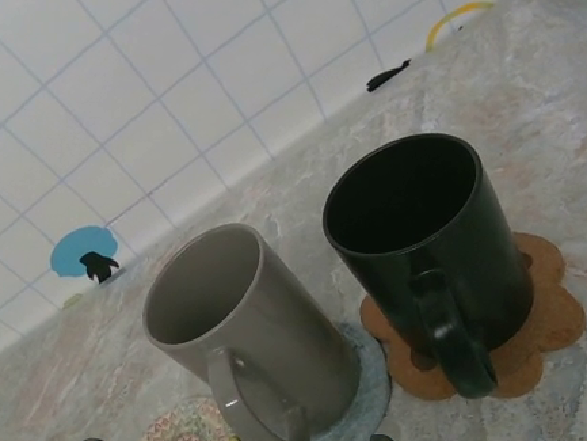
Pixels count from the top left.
Does a tool sliding straight from the grey mug at 254,319 to the black mug at 430,251 move toward the image's right edge?

Yes.

When pixel columns are numbered from the right, which object has the smaller column index, the black mug at 430,251 or the grey mug at 254,319?

The black mug.

If a banner gradually covered the image from the top down, which of the black mug at 430,251 or the grey mug at 254,319 would be hidden first?

The black mug.

